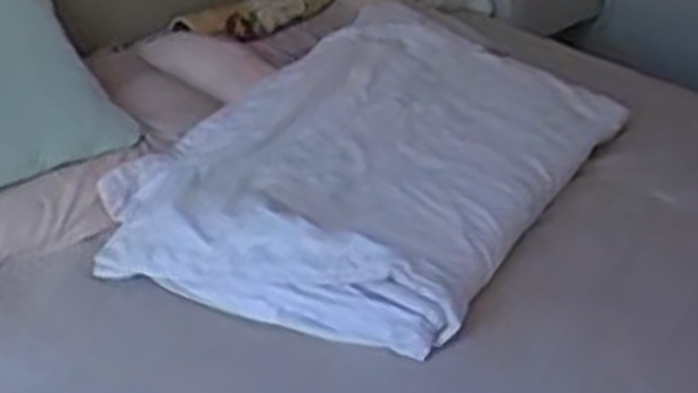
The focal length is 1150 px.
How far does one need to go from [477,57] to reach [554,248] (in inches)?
19.29

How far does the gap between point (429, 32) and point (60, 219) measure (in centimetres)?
80.1

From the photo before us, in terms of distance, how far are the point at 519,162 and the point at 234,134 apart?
1.471 ft

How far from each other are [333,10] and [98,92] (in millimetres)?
548

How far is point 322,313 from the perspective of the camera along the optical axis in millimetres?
1487

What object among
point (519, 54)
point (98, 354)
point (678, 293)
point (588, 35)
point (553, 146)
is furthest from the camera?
point (588, 35)

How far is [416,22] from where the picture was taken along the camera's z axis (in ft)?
6.997

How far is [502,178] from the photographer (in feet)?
5.755

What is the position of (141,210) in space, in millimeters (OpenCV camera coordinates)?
(-307, 21, 1686)

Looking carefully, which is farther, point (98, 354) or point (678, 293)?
point (678, 293)

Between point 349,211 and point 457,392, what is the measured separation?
0.336 m

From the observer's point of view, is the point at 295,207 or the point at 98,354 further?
the point at 295,207

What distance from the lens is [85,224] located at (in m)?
1.674

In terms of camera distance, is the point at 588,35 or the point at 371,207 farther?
the point at 588,35

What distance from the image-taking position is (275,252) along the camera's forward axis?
5.039ft

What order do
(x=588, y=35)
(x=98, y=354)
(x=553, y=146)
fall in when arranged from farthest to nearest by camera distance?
(x=588, y=35)
(x=553, y=146)
(x=98, y=354)

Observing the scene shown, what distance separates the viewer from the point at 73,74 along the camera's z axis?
70.74 inches

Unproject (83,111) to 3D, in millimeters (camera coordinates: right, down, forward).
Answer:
(-418, -134, 1784)

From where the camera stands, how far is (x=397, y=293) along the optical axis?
4.934ft

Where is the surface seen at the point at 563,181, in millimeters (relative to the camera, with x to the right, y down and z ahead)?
(342, -25, 1851)

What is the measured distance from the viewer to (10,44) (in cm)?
171.6

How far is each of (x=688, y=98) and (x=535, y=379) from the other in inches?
34.54

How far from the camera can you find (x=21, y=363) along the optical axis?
1446 mm
